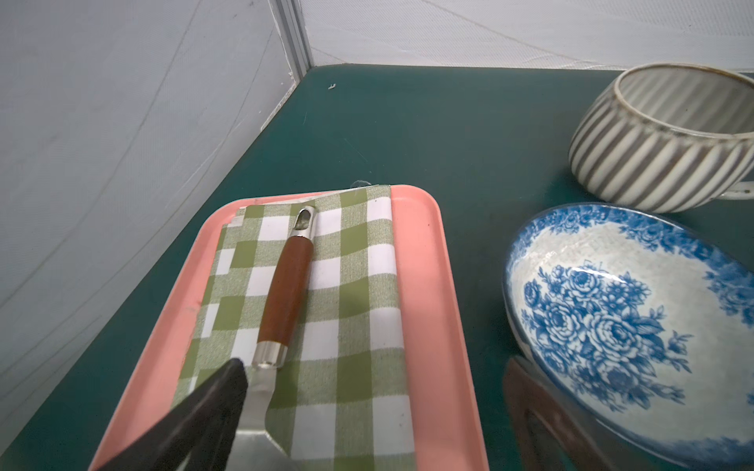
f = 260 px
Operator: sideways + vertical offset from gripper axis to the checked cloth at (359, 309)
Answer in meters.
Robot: left by 0.010 m, down by 0.044 m
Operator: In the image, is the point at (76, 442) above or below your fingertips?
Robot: below
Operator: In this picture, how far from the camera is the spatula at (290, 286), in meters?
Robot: 0.188 m
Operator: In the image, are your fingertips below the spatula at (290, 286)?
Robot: yes
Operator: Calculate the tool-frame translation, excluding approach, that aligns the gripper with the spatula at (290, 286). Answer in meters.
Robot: left by 0.059 m, down by 0.031 m
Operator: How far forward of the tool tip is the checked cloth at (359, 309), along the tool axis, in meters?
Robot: 0.080 m
